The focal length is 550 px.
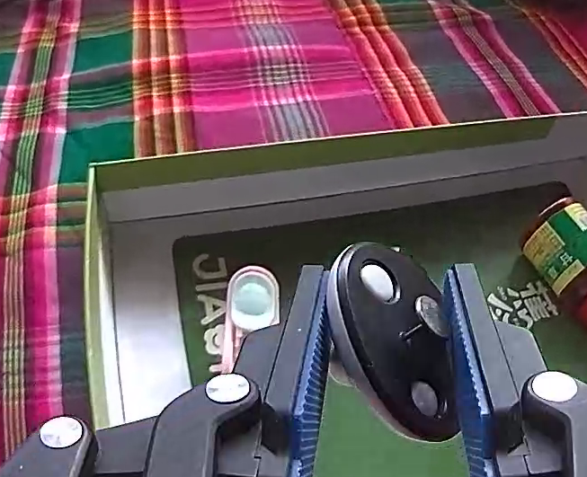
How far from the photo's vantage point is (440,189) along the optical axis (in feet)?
0.794

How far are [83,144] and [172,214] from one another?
7.0cm

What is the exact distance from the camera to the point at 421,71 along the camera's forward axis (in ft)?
0.990

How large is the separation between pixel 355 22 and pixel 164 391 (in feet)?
0.821

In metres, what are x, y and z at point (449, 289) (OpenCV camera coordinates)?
(0.032, 0.011, 0.111)

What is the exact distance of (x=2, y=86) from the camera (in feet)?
0.890

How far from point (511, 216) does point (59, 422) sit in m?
0.214

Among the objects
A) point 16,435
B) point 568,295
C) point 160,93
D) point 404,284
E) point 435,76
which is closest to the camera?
point 404,284

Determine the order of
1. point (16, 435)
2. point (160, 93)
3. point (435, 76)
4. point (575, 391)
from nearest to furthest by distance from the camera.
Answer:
point (575, 391) < point (16, 435) < point (160, 93) < point (435, 76)

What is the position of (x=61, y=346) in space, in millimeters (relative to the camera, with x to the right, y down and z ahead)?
(-88, 43, 194)

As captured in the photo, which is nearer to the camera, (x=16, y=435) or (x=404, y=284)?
(x=404, y=284)

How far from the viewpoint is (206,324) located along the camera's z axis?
0.202 meters

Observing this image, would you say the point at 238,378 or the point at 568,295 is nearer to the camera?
the point at 238,378

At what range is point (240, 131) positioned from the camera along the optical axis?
0.857 ft

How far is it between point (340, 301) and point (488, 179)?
0.543 feet

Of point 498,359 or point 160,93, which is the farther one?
point 160,93

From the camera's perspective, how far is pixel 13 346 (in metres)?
0.191

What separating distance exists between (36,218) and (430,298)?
175mm

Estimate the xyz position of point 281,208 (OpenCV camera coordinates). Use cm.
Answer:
(-0.5, -1.2, 22.8)

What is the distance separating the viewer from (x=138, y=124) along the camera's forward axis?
0.260 m

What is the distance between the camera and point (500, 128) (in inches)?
8.99

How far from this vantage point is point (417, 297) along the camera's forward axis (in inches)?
4.68
